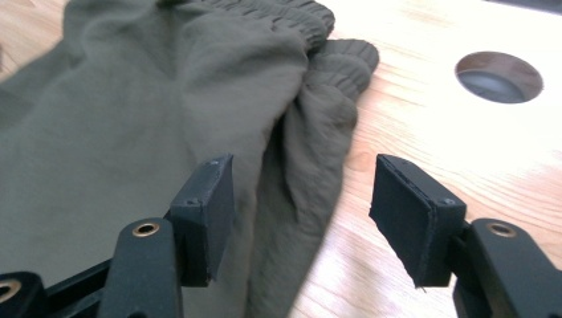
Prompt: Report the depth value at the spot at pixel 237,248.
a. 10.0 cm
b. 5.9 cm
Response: a. 10.0 cm

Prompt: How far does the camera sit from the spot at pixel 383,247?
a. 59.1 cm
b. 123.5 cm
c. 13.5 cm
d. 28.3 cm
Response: c. 13.5 cm

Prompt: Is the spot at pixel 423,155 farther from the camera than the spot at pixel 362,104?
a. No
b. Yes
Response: a. No

